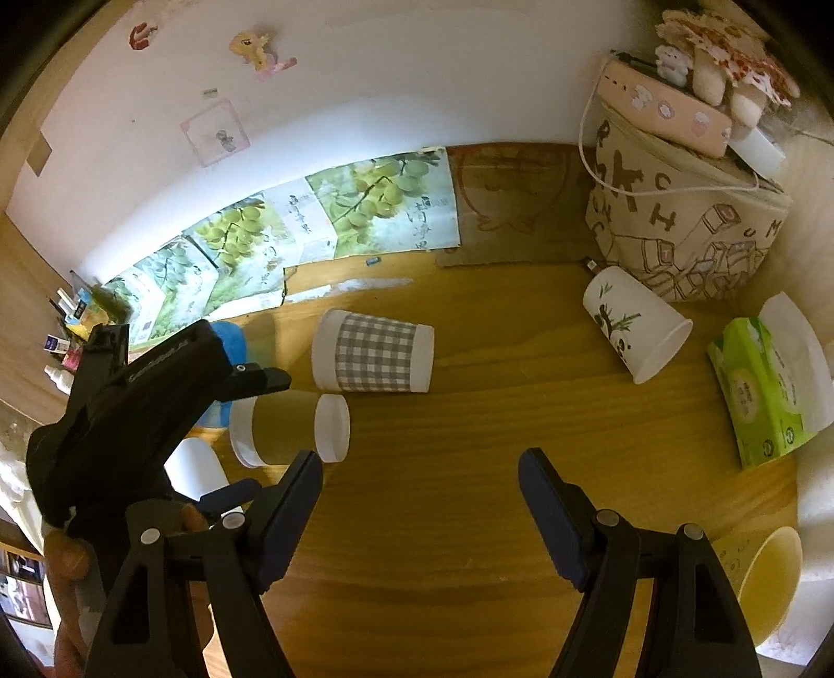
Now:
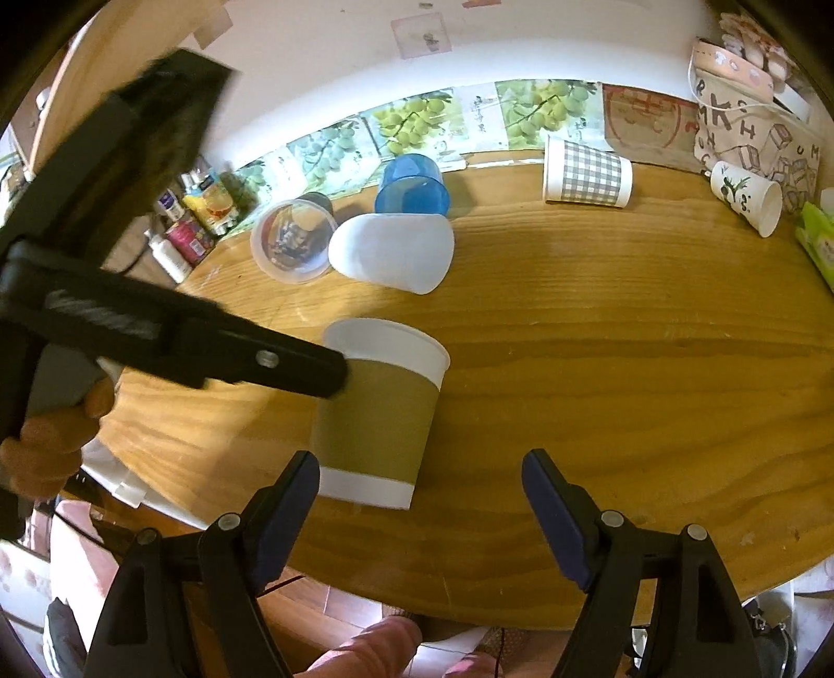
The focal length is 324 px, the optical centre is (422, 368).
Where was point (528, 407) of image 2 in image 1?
[305, 627]
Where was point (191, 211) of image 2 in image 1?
[76, 336]
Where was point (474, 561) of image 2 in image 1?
out of view
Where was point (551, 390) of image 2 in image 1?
[319, 619]
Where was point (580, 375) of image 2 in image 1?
[338, 612]
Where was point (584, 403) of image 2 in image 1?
[340, 632]
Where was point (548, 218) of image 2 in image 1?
hidden
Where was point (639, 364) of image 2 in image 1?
[388, 610]
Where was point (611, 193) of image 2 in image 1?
[401, 390]
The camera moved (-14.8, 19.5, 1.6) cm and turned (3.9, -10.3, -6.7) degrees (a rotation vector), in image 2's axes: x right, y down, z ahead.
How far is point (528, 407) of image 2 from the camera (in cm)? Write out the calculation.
Match in image 1: (305, 627)
Lens distortion: too large to triangulate
Estimated depth ≈ 17.6 cm
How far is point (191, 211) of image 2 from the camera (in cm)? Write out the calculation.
Match in image 1: (76, 336)
Lens distortion: too large to triangulate
Estimated depth ≈ 45.2 cm
